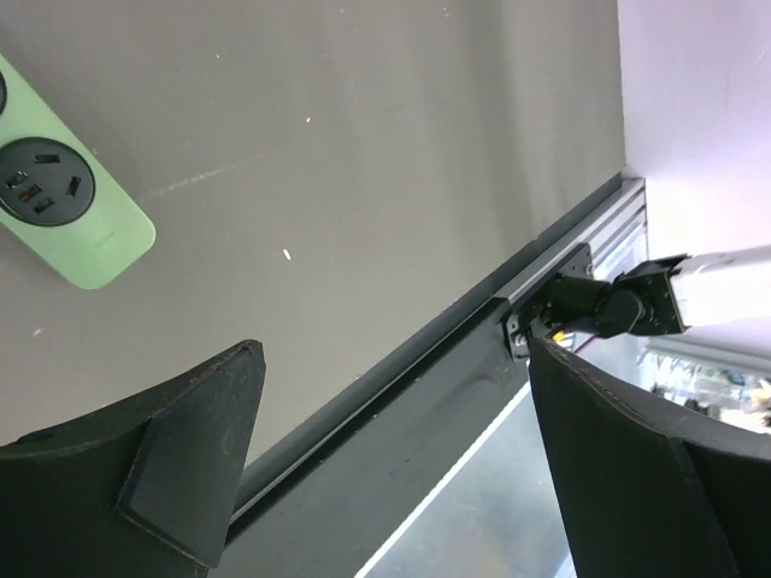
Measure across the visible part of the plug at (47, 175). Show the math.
Real span ≈ 3.6 cm
Opposite edges: (47, 139), (47, 225)
Span in pixels = 225 - 139 = 86 px
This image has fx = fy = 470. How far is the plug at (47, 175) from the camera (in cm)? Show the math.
Depth = focal length * real span / span in pixels = 470 * 3.6 / 86 = 19.7 cm
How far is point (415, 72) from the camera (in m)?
0.37
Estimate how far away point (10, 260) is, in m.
0.21
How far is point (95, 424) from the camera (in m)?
0.08
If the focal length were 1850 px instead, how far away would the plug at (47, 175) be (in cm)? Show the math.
Depth = focal length * real span / span in pixels = 1850 * 3.6 / 86 = 77.4 cm
